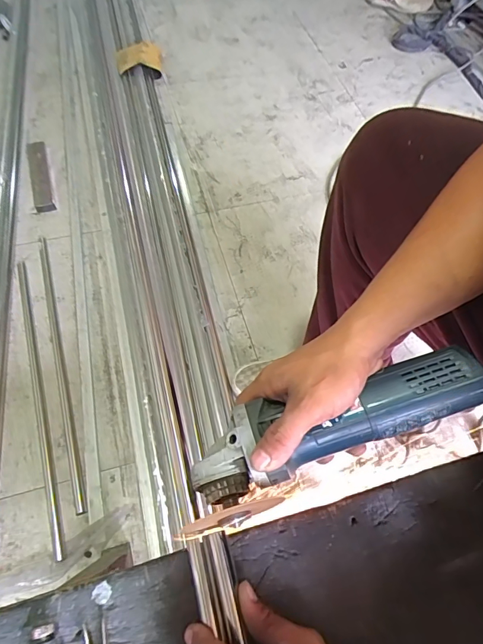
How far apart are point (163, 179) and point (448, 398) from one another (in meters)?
0.995

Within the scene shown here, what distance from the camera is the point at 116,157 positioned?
1151 mm

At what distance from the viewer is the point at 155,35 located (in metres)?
1.548

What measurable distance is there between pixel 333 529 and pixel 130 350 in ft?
1.998

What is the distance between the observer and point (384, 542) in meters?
0.386

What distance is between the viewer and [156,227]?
3.433 ft

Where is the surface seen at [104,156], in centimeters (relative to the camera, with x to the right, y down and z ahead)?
(-37.8, -45.5, 113.6)

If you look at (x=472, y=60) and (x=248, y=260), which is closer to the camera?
(x=248, y=260)

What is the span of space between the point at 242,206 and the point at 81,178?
1.504 ft

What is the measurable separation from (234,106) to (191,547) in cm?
132.3

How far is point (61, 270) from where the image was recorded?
0.990 metres

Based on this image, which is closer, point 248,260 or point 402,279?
point 402,279

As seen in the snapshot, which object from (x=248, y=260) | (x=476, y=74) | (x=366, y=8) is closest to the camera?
(x=248, y=260)

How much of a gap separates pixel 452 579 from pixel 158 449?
0.524 metres

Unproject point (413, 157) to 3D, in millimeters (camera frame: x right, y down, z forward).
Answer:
(172, -165, 413)

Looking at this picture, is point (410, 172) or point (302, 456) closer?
point (302, 456)

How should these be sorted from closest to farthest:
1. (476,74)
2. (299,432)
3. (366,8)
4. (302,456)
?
1. (299,432)
2. (302,456)
3. (476,74)
4. (366,8)

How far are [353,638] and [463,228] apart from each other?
1.154 ft

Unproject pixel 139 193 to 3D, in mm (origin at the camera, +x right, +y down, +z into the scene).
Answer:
(-270, -341, 1097)

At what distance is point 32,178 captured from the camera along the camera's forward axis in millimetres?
1121

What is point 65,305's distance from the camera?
3.101 ft

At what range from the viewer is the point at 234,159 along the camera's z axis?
121.2 cm

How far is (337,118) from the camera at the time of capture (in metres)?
1.332
